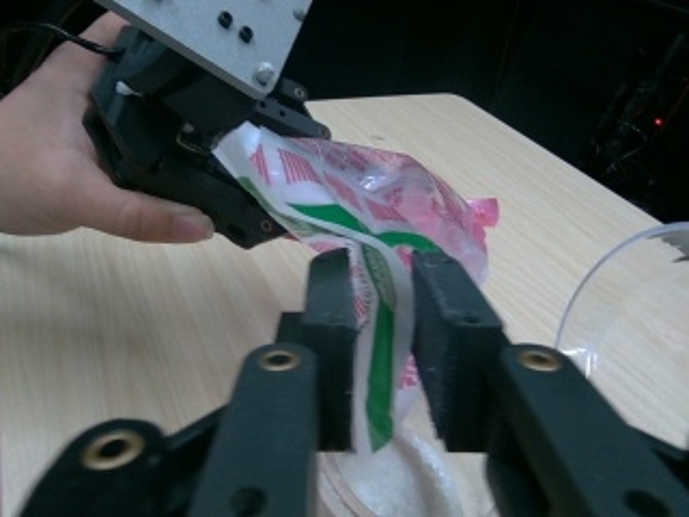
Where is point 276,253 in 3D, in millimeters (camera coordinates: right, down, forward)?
(-52, -4, 362)

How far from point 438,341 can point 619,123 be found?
6.526 feet

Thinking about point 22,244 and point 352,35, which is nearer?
point 22,244

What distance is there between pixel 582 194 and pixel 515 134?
146 mm

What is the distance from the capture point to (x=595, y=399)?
6.1cm

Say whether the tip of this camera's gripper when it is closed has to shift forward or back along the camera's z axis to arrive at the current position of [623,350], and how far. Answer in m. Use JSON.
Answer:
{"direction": "forward", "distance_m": 0.048}

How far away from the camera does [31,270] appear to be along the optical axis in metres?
0.309

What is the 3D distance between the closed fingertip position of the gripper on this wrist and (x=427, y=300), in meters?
0.025

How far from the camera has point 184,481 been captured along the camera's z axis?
0.210ft

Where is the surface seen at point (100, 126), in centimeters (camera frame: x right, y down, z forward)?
(-9.5, -5.2, 18.1)

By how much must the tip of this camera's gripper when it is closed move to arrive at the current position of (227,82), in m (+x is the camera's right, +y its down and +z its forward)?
(-0.043, -0.059, 0.027)

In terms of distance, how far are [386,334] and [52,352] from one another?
239 mm

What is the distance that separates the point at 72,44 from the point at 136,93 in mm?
45

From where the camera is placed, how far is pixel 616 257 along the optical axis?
0.507ft

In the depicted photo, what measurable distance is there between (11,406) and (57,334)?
1.88 inches

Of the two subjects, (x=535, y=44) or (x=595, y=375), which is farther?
(x=535, y=44)

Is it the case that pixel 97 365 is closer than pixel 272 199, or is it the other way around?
pixel 272 199

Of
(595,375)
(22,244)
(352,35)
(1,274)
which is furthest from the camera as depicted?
(352,35)

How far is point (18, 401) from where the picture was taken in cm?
24.0

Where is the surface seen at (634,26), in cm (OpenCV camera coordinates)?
(78.7, -62.9, 126.8)

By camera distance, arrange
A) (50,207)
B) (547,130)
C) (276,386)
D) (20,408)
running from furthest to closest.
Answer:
(547,130) → (20,408) → (50,207) → (276,386)

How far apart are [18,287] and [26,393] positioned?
84 mm

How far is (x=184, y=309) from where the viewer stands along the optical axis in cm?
30.5

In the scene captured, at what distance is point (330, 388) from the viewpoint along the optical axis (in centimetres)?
7.7

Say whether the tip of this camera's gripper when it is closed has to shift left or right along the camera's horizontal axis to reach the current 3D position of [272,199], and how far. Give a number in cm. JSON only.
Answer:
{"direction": "left", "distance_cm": 2.7}

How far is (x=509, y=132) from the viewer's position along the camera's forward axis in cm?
63.0

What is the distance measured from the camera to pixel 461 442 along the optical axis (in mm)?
80
